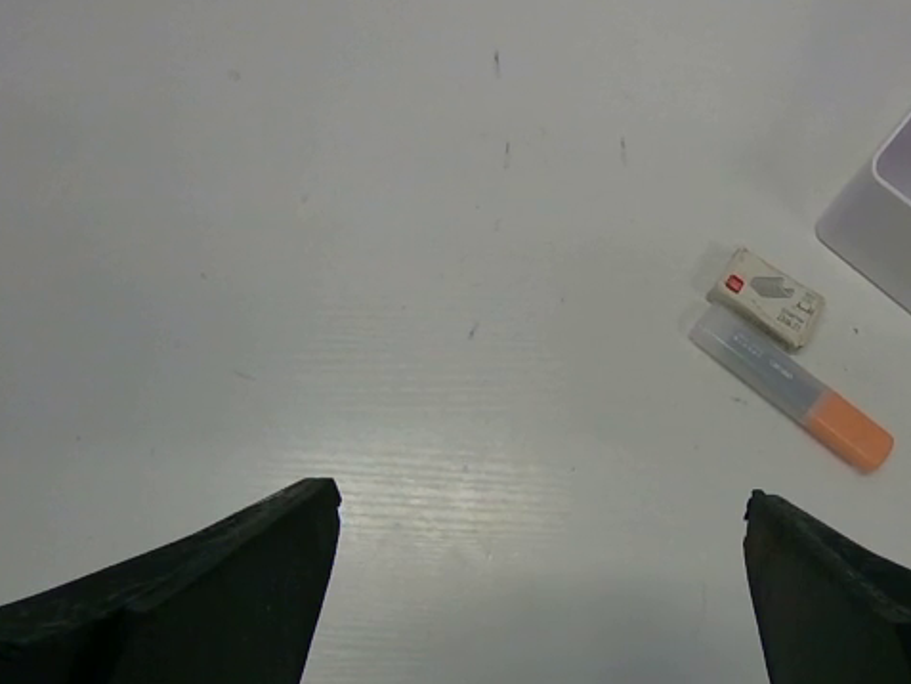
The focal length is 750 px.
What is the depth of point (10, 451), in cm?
35.7
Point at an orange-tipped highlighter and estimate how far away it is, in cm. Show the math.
Pixel: (722, 335)
Opposite edges: (701, 317), (885, 460)
Span in pixels = sqrt((885 - 701)**2 + (460 - 317)**2) = 233 px
Physical span ~ 11.7 cm
Depth = focal length * physical span / span in pixels = 750 * 11.7 / 233 = 37.7 cm
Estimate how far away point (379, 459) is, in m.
0.370
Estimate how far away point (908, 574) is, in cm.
9.8
